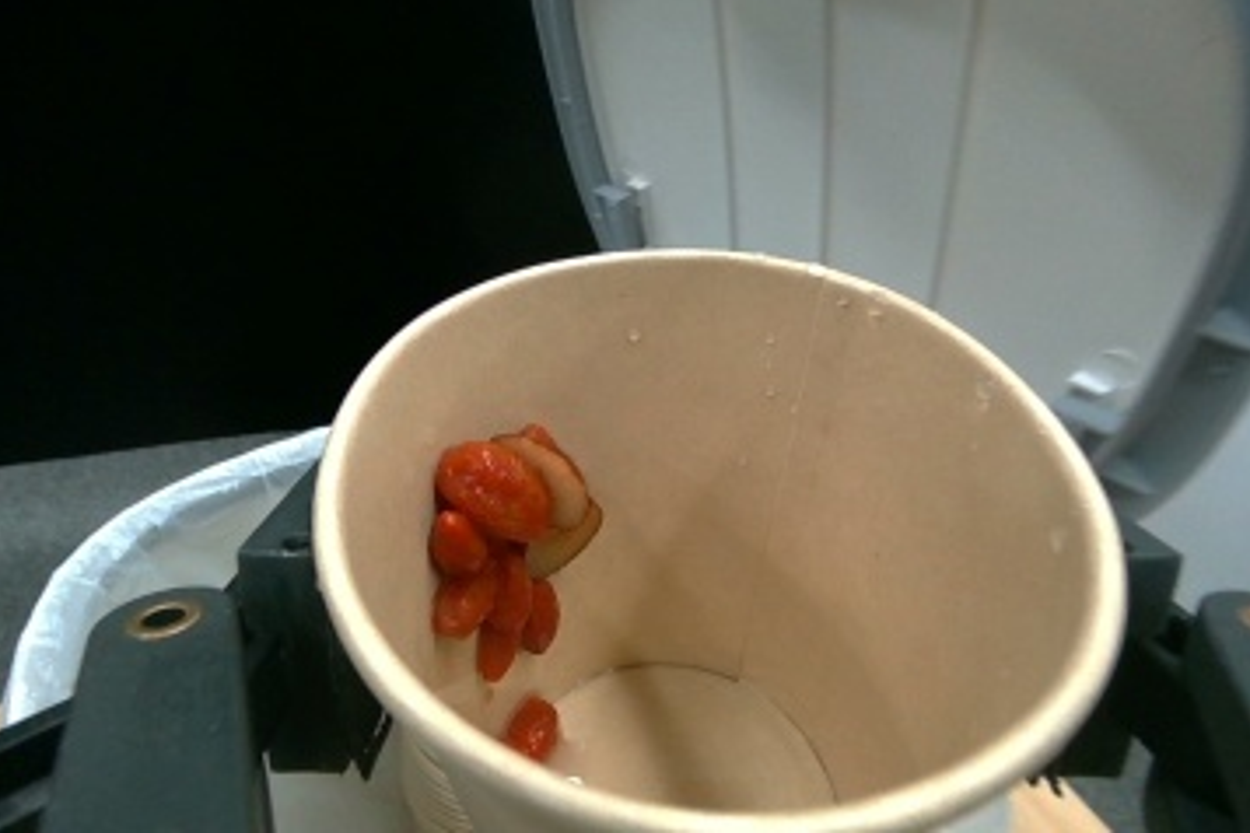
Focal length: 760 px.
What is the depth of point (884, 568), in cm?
10.4
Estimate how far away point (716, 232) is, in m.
0.227
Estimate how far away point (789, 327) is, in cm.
10.4
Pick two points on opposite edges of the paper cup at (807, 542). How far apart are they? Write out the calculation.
Real size ≈ 7.1 cm
Opposite edges: (316, 542), (1118, 542)
Size in pixels = 1118 - 316 = 802 px
